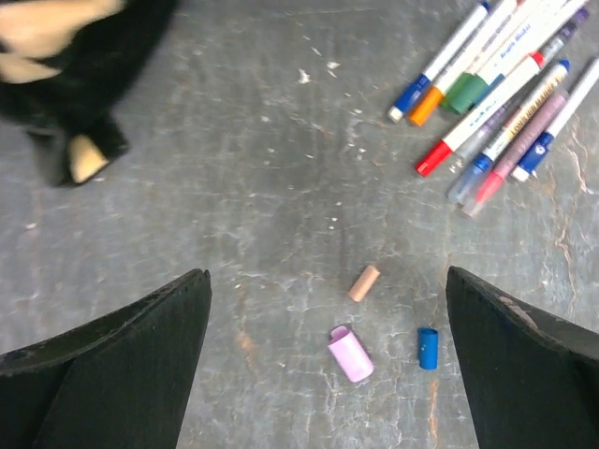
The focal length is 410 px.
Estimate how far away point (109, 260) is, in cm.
35.7
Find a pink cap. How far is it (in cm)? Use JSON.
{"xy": [350, 354], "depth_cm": 33.1}
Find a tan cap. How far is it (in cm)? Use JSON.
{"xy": [364, 282], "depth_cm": 33.3}
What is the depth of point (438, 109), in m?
0.322
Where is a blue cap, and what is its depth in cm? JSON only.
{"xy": [428, 347], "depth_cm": 32.9}
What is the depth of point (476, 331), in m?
0.116
